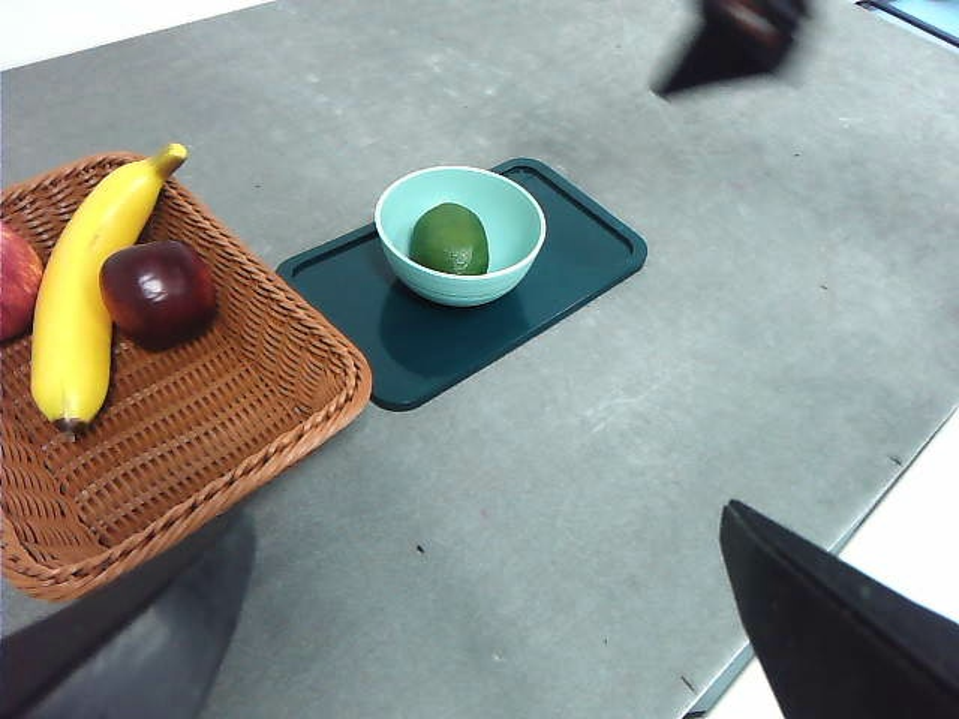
Q1. distance from fingertips to the avocado?
1. 11.6 centimetres
2. 21.0 centimetres
3. 68.3 centimetres
4. 37.9 centimetres
A1. 4

